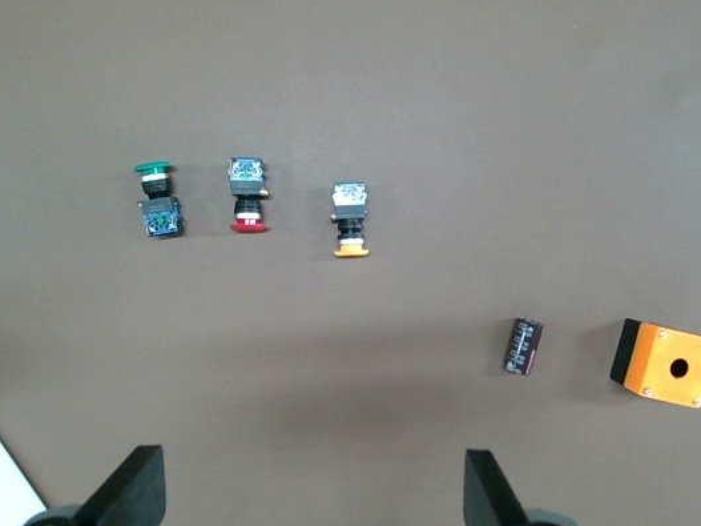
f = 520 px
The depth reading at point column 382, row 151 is 587 mm.
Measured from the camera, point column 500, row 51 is 582 mm away.
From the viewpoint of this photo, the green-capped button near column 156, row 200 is 558 mm away.
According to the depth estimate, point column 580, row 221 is 598 mm from the camera.
